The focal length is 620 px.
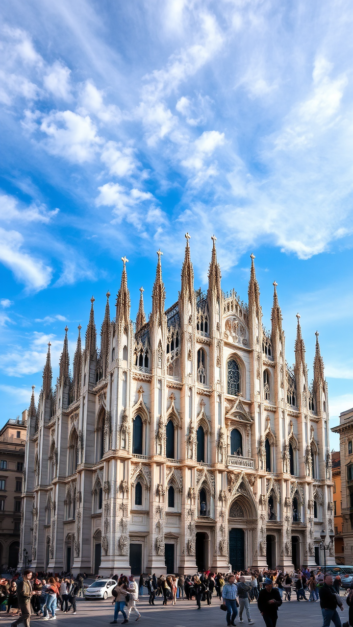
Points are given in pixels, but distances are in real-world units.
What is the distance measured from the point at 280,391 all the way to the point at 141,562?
68.7 ft

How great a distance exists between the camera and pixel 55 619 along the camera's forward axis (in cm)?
2547

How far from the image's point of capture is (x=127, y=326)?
161 ft

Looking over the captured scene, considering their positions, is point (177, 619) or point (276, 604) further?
point (177, 619)

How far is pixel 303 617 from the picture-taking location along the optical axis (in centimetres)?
2633

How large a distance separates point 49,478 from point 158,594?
90.8 ft

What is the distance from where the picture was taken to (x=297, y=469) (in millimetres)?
58438

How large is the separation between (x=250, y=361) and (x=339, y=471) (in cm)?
2633

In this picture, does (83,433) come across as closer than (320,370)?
Yes

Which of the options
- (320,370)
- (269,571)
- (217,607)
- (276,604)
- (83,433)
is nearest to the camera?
(276,604)

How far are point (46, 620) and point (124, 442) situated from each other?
21.9 metres

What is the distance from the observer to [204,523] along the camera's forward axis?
161 ft

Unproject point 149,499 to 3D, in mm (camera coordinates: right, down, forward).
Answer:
(-2071, 14199, 47031)

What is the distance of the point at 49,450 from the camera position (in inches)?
2606

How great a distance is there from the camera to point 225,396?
178 feet

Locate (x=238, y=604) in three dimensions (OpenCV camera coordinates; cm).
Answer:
(246, 1154, 2452)

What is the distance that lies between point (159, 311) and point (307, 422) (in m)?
19.6

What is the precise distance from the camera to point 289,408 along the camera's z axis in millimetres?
59156

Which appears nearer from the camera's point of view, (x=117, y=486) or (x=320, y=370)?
(x=117, y=486)

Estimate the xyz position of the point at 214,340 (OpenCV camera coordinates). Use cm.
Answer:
(335, 235, 5444)

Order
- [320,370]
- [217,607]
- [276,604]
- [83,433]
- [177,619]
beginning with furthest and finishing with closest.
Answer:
[320,370]
[83,433]
[217,607]
[177,619]
[276,604]

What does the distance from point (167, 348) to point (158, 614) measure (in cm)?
2623

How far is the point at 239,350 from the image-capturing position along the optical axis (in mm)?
57375
